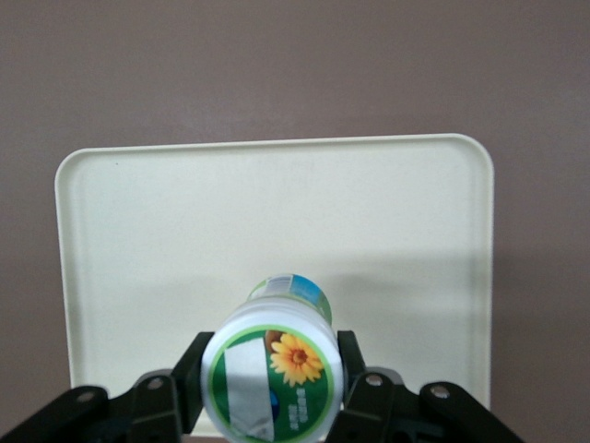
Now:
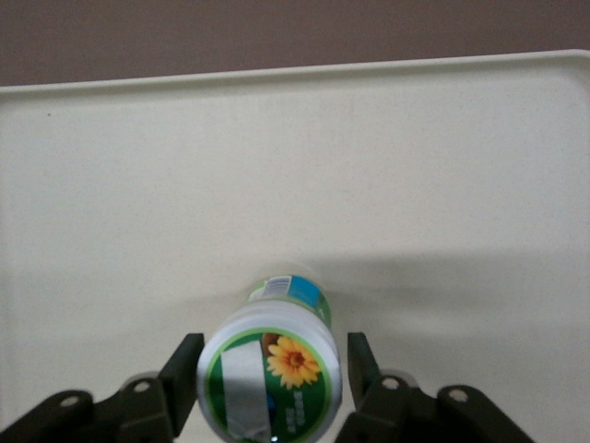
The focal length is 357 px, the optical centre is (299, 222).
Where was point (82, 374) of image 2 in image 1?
[136, 332]
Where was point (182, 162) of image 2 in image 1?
[203, 198]
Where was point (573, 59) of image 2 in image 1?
[455, 138]
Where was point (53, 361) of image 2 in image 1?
[118, 323]
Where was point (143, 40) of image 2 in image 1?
[178, 116]
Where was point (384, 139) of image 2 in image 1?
[333, 186]
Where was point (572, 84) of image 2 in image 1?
[455, 153]
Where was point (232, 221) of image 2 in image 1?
[234, 236]
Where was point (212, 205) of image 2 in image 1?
[221, 226]
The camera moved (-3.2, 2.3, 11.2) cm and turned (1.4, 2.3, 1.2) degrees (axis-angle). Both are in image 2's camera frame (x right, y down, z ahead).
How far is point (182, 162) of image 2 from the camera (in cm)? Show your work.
Match in image 1: (203, 198)
Lens distortion: small
Without the rotation = (203, 198) rotated by (-1.4, -2.3, -1.2) degrees = (187, 209)
Parallax in y = 209 - 162 = 47 px
Pixels from centre = 209 - 222 = -13 px
Depth = (focal length * move down - pixels from centre * move ahead) / parallax = (357 * 2.3 - (-13) * 11.2) / 47 = (821.1 - (-145.6)) / 47 = 966.7 / 47 = 20.6 cm
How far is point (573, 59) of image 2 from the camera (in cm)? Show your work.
Match in image 1: (455, 138)
Lens distortion: small
Without the rotation = (455, 138) rotated by (-1.4, -2.3, -1.2) degrees = (436, 145)
Parallax in x = 436 - 573 = -137 px
Pixels from centre = 436 - 299 = 137 px
Depth = (focal length * move right - pixels from centre * move ahead) / parallax = (357 * (-3.2) - 137 * 11.2) / (-137) = (-1142.4 - 1534.4) / (-137) = -2676.8 / (-137) = 19.5 cm
